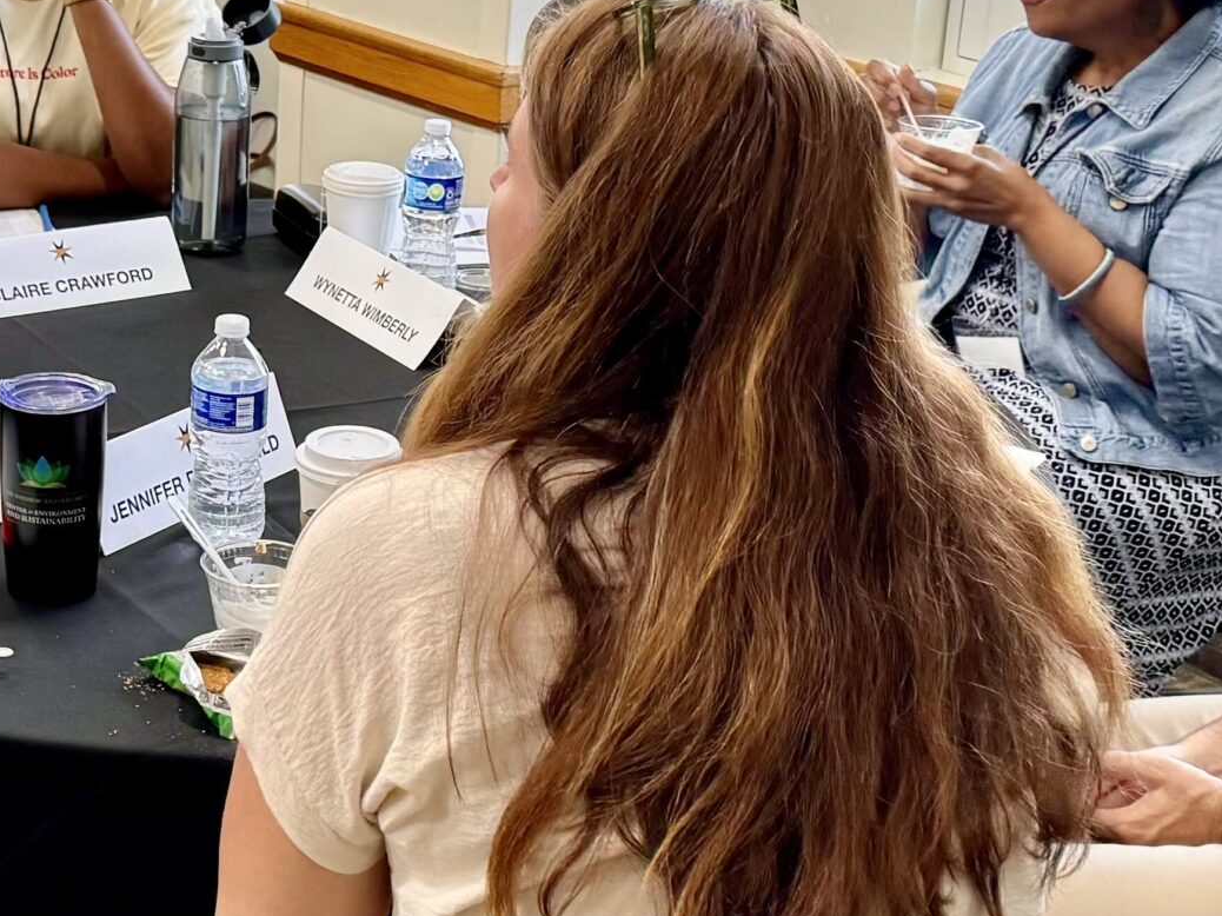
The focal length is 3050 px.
Kindly provide the distance between the white name badge at (61, 269) and the spot at (459, 682). [m] 1.42m.
delta depth the white name badge at (61, 269) vs the plastic water bottle at (230, 435)? [m] 0.56m.
Which is closest to the camera between the spot at (459, 682) and the spot at (39, 763)? The spot at (459, 682).
the spot at (64, 900) further from lens than the spot at (1129, 499)
True or false? False.
Distance between the plastic water bottle at (230, 435) and the spot at (39, 763) please
[m] 0.41m.
Measure the spot at (1129, 499) to the spot at (64, 900), straight line. [m] 1.33m.
